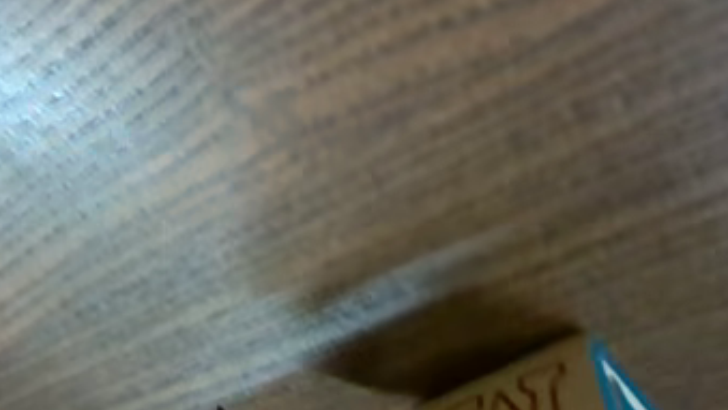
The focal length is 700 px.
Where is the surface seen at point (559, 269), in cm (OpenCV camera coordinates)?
(2.5, 0.8, 9.8)

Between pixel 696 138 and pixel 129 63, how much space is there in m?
0.071

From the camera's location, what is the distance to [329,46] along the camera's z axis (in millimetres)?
89

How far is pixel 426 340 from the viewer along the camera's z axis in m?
0.106

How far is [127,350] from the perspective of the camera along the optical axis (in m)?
0.115

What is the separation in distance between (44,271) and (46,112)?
29 millimetres

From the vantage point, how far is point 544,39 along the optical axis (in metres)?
0.086

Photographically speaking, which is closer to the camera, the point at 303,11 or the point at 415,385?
the point at 303,11

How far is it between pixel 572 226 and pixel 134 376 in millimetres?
75

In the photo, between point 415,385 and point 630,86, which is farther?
point 415,385

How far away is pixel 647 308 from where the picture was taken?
0.100 m

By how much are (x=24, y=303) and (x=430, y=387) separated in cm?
6.9

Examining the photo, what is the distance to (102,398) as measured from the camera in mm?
121

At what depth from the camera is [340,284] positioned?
0.340ft

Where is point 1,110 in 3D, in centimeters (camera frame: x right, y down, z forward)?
(-5.5, -1.4, 9.7)

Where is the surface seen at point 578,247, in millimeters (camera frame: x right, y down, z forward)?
(27, 6, 97)

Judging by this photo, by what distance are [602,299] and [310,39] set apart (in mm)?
52

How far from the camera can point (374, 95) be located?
0.298 feet

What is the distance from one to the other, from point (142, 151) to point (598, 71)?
2.37 inches

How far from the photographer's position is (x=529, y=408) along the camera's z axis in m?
0.095
